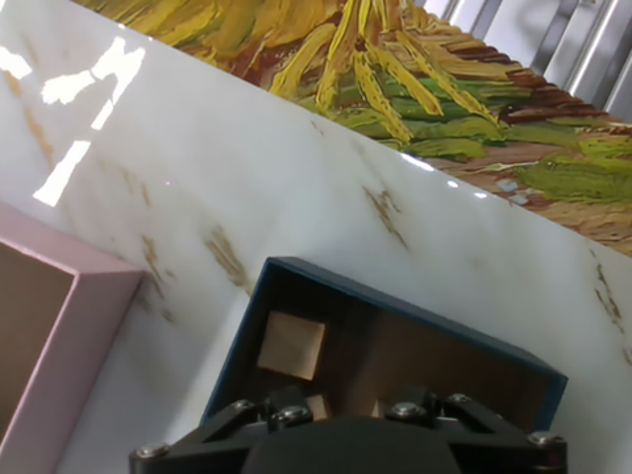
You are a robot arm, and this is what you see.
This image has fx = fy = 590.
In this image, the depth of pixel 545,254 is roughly 33.0 centimeters.
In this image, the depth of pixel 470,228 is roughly 33.6 centimeters.
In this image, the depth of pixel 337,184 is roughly 34.6 centimeters.
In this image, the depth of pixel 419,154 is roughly 34.1 centimeters.
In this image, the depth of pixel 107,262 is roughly 33.6 centimeters.
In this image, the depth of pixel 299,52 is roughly 35.2 centimeters.
